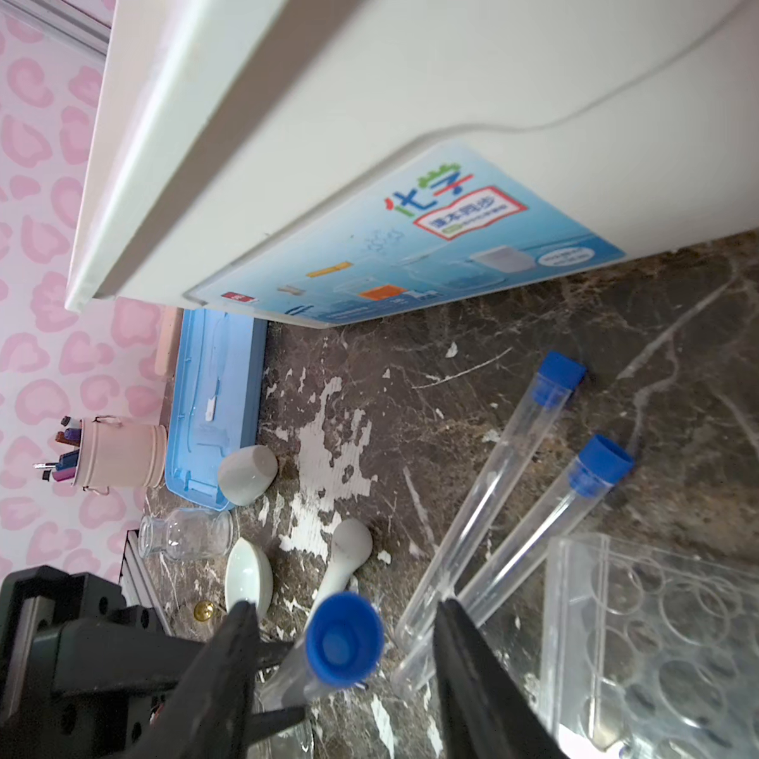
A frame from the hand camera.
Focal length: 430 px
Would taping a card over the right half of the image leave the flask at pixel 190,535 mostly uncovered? Yes.
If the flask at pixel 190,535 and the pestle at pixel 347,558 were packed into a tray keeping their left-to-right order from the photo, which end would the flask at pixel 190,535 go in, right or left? Left.
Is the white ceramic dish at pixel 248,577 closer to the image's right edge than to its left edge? No.
